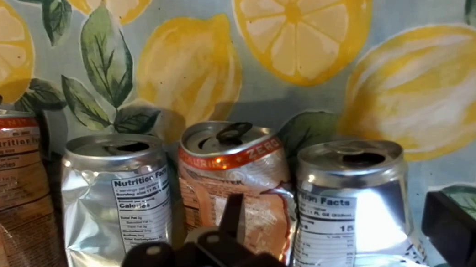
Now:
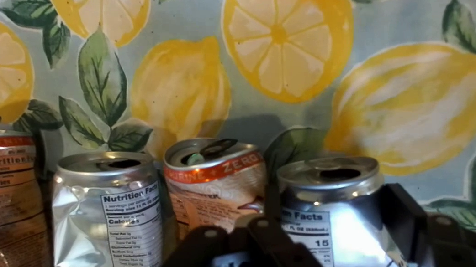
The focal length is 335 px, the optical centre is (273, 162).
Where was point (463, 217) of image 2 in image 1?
[475, 203]
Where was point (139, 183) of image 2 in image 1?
[149, 167]
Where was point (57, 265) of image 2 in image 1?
[68, 248]
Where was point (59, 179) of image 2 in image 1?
[68, 163]
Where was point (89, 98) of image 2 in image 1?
[93, 78]
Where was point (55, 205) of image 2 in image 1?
[65, 189]
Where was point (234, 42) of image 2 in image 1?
[246, 20]
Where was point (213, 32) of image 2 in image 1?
[223, 10]
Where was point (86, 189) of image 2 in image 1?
[95, 174]
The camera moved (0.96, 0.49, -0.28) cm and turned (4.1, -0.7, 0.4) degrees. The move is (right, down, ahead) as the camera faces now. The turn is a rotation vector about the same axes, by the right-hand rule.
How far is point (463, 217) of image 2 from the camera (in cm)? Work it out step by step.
Same point in image 1: (475, 203)
Lens distortion: small
Without the rotation = (475, 203) rotated by (-4.1, 0.7, -0.4) degrees = (483, 227)
Parallax in x = 483 − 463 = 20 px
Pixels from centre = 483 − 273 = 210 px
Depth = (focal length × move right − pixels from centre × move ahead) ÷ parallax = (335 × 0.96 − 210 × (-0.28)) ÷ 20 = (321.6 − (-58.8)) ÷ 20 = 380.4 ÷ 20 = 19.0 cm
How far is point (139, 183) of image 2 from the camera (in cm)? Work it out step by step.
Same point in image 1: (149, 167)
Lens distortion: small
Without the rotation = (149, 167) rotated by (-4.1, 0.7, -0.4) degrees = (153, 192)
Parallax in x = 153 − 139 = 14 px
Pixels from centre = 153 − 273 = -120 px
Depth = (focal length × move right − pixels from centre × move ahead) ÷ parallax = (335 × 0.96 − (-120) × (-0.28)) ÷ 14 = (321.6 − 33.6) ÷ 14 = 288 ÷ 14 = 20.6 cm
